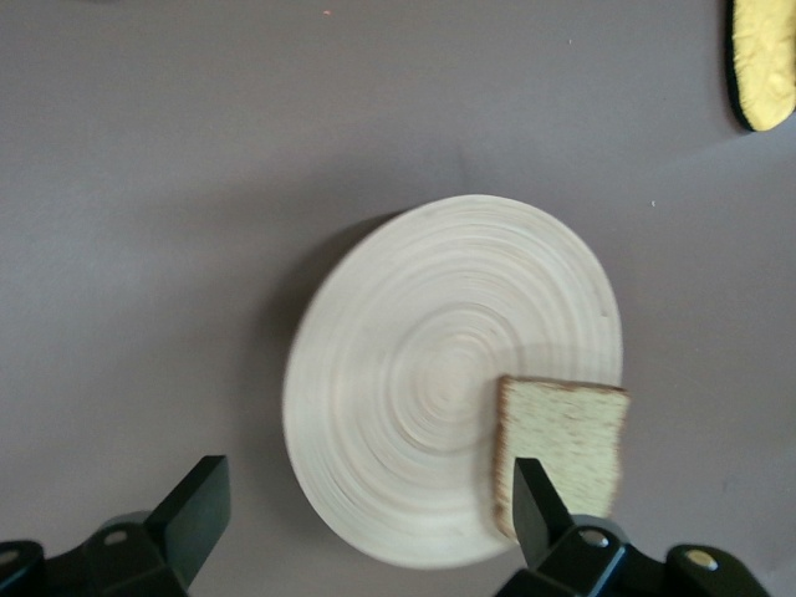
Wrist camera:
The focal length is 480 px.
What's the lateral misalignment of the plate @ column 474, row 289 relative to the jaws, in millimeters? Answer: 69 millimeters to the right
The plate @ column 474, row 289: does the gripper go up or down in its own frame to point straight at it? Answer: up
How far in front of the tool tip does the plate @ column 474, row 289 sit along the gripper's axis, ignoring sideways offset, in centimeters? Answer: 23.7 centimeters
